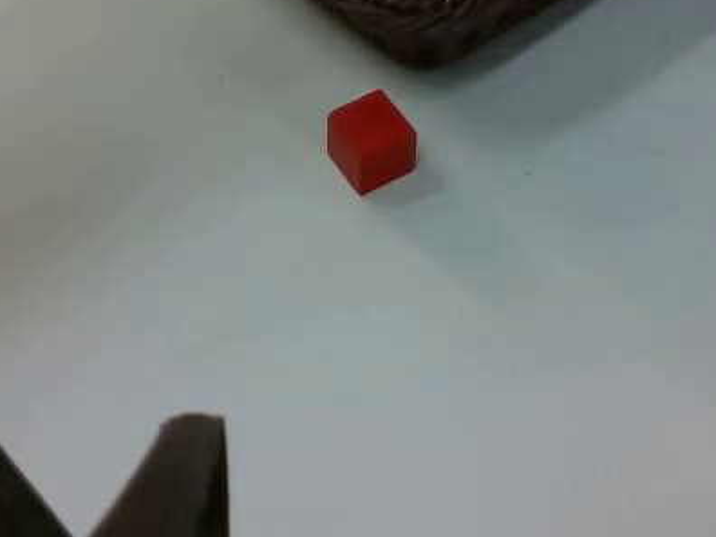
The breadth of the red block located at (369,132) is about 37 mm.
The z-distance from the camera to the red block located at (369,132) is 472 mm.
